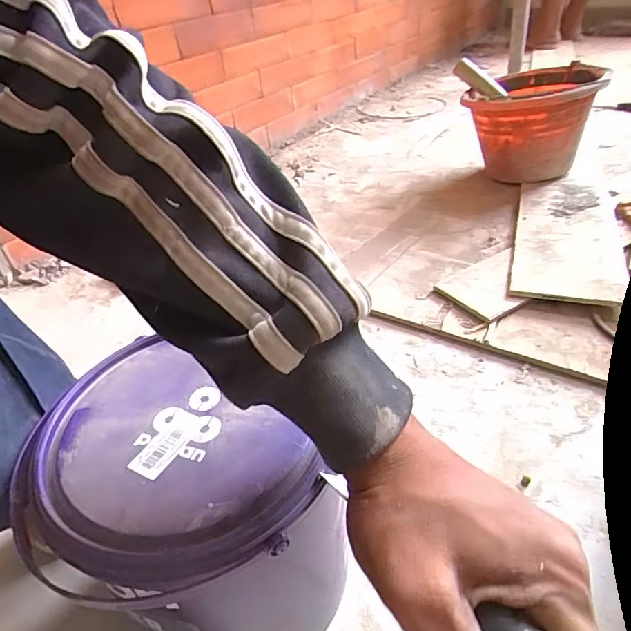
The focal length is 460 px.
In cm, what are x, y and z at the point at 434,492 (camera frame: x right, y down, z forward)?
(4.2, 6.3, 16.4)

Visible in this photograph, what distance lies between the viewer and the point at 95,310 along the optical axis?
0.719 m

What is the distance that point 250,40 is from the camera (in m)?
1.141

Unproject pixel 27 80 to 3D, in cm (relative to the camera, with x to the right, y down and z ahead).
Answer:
(-10.6, -8.6, 16.9)

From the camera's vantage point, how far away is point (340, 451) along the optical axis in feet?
0.605

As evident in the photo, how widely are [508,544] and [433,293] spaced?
0.522 meters

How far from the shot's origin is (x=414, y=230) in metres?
0.812

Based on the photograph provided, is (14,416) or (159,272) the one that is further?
(14,416)

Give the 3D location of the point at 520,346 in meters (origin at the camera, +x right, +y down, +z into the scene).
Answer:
(0.249, 0.037, 0.559)

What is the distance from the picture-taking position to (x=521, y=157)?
877 millimetres

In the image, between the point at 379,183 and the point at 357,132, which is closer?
the point at 379,183

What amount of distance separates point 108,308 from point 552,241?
2.282ft

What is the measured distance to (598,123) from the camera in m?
1.153

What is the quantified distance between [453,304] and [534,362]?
13.3 centimetres

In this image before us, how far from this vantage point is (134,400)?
294 millimetres

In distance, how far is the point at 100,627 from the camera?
349 mm

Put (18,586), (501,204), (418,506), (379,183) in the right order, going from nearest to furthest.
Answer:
(418,506) → (18,586) → (501,204) → (379,183)

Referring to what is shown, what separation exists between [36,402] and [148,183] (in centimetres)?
19.8

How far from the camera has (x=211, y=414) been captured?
0.920 feet

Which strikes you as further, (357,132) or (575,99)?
(357,132)

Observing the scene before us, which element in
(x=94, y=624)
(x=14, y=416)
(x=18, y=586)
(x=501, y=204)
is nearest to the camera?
(x=14, y=416)

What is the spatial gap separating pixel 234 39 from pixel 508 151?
715 mm

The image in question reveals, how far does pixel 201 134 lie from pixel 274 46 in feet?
3.966
